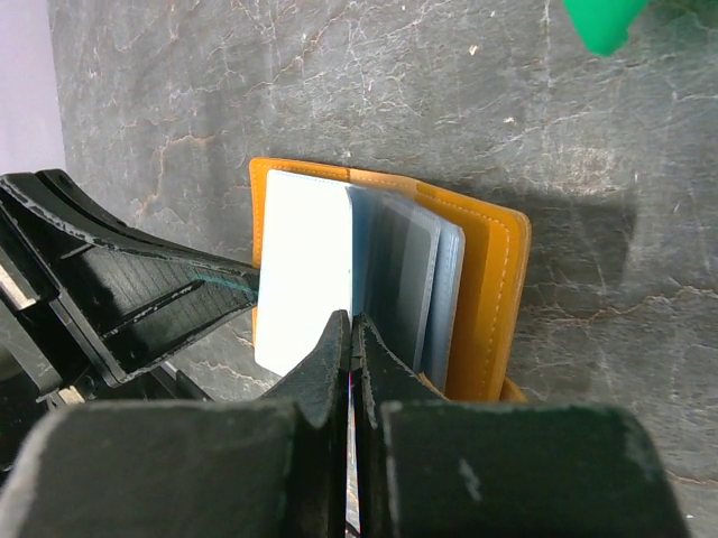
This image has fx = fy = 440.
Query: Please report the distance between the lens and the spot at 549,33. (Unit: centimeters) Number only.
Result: 12.2
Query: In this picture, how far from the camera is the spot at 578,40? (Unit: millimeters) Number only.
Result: 117
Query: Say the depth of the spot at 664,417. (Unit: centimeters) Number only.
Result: 11.6
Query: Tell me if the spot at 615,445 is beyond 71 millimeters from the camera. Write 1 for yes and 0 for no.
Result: 0
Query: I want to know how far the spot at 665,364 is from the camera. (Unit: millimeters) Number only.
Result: 115
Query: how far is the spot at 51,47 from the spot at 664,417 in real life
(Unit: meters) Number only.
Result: 0.643
